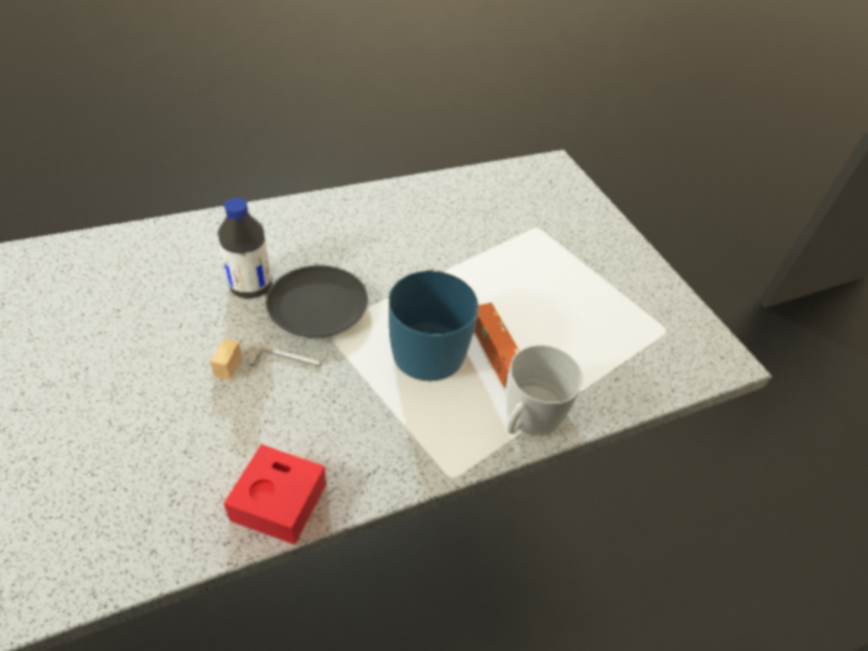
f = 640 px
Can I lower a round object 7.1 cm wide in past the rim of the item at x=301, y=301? Yes.
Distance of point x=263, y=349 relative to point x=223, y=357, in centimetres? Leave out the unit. 6.2
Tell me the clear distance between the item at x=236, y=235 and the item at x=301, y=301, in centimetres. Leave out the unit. 0.9
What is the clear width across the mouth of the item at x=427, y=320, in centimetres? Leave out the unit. 11.5
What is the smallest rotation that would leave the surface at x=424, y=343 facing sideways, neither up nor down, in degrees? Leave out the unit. 1
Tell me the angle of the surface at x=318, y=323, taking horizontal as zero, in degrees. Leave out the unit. 0
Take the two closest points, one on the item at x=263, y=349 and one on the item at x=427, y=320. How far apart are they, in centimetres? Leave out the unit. 9.6
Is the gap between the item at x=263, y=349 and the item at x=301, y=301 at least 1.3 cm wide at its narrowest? Yes.
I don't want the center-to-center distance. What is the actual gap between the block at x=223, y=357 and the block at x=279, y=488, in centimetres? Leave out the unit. 13.6
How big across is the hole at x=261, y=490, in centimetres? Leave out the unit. 2.7
